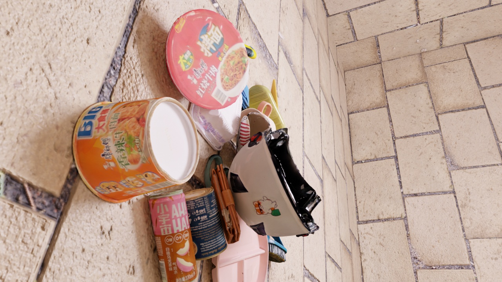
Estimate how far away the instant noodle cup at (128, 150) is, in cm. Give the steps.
Opposite edges: (72, 150), (199, 150)
True size ~ 18.0 cm
Apparent size = 199 - 72 = 127 px
Focal length ~ 360 px
Distance from the camera = focal length * true size / apparent size = 360 * 18.0 / 127 = 51.0 cm
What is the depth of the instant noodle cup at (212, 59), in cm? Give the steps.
Opposite edges: (207, 9), (207, 109)
True size ~ 19.7 cm
Apparent size = 109 - 9 = 100 px
Distance from the camera = focal length * true size / apparent size = 360 * 19.7 / 100 = 70.9 cm
